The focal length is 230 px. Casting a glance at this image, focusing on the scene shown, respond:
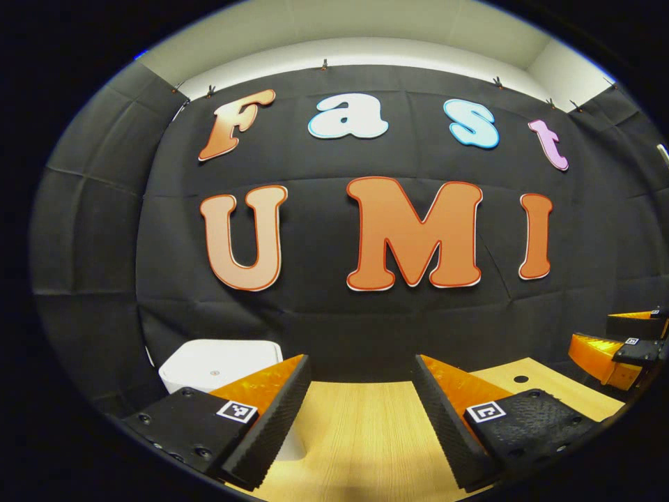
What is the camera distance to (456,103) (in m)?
0.534

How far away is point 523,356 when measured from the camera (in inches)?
20.00

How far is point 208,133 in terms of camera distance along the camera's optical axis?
2.182 feet

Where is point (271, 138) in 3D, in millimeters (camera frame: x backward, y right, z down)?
(-618, -214, -410)

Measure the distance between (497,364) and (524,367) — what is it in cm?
13.8

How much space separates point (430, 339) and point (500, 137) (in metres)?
0.790

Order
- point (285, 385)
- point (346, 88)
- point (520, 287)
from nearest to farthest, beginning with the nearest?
point (285, 385)
point (520, 287)
point (346, 88)

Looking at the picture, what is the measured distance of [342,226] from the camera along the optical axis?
0.566 metres

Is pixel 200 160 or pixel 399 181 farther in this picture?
pixel 200 160

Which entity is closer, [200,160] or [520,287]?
[520,287]

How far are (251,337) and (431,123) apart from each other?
3.133 ft

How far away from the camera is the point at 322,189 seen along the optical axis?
0.577 meters

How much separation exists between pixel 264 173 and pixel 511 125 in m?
0.882

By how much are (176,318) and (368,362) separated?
0.678 metres

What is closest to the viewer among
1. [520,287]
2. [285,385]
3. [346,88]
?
[285,385]

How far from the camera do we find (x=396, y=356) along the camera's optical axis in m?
0.583

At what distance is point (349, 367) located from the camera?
0.606 meters

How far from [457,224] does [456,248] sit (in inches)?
2.84

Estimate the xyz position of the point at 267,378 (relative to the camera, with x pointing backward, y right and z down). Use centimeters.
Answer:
(-10.7, -4.2, 8.3)

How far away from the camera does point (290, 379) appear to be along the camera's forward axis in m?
0.107

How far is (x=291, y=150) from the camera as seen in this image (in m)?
0.602

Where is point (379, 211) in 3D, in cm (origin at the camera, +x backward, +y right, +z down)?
(-54.8, 11.2, -11.4)

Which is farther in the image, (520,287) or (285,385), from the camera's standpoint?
(520,287)
